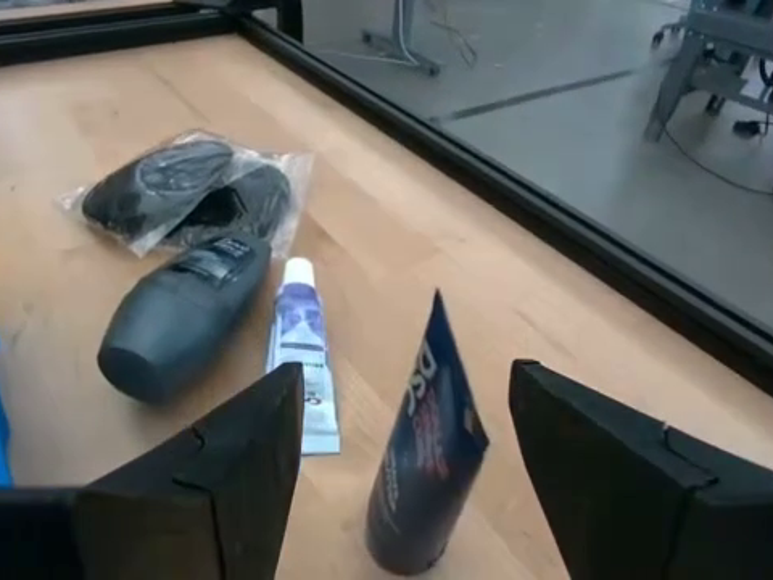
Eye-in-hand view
To make the centring error on the dark bottle seen at (173,319) worse, should the camera be rotated right or left?
Right.
Would a rule saying the gripper must be to the left of the dark bottle seen at (173,319), in the camera's view, be satisfied?
No.
